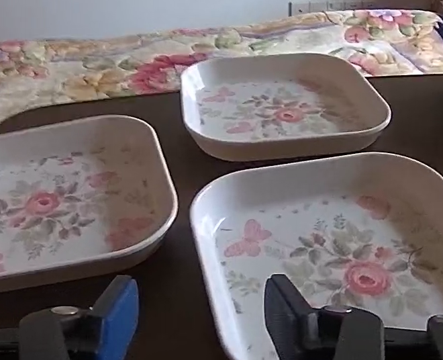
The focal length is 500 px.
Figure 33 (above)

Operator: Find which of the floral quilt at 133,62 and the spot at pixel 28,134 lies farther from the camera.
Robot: That would be the floral quilt at 133,62.
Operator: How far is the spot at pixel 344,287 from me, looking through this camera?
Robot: I'd say 0.233 m.
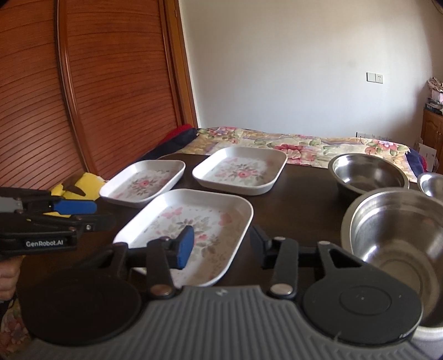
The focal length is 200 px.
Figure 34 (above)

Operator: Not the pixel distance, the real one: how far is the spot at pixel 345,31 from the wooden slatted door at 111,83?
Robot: I get 1.923 m.
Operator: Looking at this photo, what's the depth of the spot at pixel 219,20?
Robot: Maybe 1.632 m.
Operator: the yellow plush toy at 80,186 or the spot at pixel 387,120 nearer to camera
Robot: That would be the yellow plush toy at 80,186.
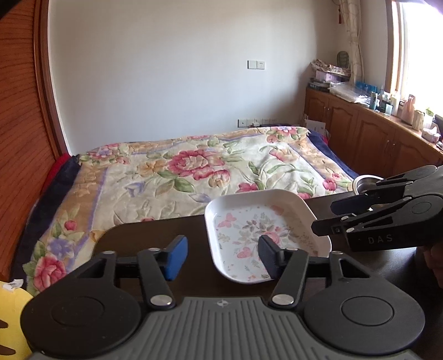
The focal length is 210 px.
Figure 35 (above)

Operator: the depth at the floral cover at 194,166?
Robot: It's 0.927 m away.
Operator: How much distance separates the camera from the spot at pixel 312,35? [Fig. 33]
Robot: About 1.290 m.
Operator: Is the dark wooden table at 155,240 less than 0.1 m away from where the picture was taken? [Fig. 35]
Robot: no
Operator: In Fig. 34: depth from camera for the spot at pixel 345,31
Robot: 1.209 m from the camera.
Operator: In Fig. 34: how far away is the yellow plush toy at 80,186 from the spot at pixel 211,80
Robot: They're about 1.898 m apart.
